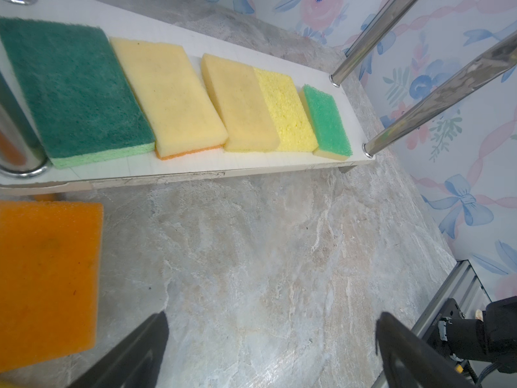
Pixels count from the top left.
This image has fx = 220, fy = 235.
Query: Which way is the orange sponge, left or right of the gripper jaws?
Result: left
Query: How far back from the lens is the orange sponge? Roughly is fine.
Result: 17 centimetres
